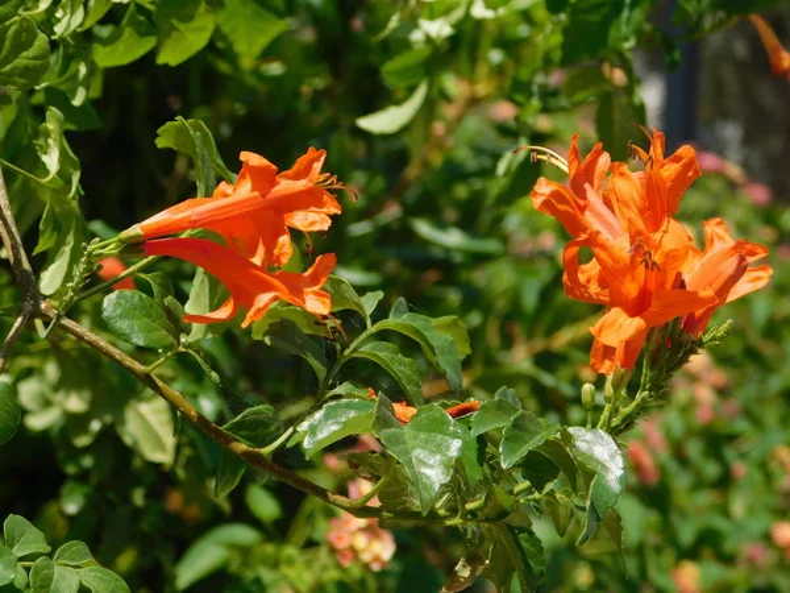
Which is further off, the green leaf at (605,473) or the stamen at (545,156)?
stamen
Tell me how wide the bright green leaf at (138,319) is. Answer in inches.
0.4
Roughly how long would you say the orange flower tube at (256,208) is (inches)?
2.0
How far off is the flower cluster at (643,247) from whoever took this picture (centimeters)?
41.8
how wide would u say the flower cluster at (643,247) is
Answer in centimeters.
5.4
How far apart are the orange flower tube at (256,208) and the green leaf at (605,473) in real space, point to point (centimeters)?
10.0
